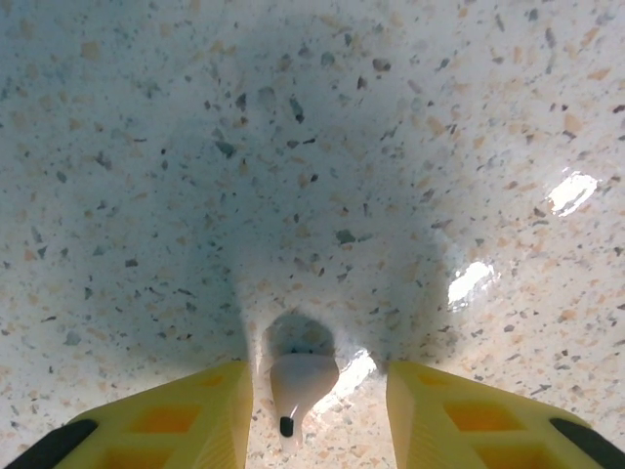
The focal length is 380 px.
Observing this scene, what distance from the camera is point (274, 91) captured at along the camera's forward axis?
73 mm

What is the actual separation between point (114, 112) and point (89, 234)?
0.091 feet

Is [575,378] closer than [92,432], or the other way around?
[92,432]

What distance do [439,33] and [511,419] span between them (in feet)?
0.228

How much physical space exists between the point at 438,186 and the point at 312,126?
0.095ft

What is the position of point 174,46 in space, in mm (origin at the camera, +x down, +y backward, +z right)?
(-36, -70, -26)

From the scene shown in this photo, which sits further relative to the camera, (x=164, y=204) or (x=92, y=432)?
(x=164, y=204)

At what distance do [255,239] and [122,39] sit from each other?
0.046m

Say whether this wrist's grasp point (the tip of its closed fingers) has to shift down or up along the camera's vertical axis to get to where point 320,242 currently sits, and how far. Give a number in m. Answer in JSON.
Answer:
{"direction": "up", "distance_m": 0.034}

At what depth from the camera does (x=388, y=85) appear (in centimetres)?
7.3

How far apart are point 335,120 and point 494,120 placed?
0.032 m

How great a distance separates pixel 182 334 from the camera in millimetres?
93

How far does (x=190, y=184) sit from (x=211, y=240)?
0.013 m

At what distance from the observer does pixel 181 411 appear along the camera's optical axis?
0.071 metres

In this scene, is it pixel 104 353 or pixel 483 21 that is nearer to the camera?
pixel 483 21

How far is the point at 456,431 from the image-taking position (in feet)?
0.196

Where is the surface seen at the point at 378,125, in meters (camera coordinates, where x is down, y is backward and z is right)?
(-0.022, -0.076, 0.013)

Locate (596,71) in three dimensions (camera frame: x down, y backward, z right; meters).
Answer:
(-0.032, -0.072, 0.054)

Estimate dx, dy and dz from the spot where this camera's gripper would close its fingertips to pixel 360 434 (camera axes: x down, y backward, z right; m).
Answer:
(0.019, -0.012, 0.012)

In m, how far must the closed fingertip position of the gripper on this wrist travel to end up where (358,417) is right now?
0.020

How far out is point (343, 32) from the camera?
0.228 ft

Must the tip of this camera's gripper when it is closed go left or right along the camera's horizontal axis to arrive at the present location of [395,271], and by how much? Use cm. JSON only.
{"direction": "right", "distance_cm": 1.7}

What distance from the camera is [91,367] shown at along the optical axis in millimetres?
97

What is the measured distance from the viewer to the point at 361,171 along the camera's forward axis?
7.9 centimetres

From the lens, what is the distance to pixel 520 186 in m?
0.080
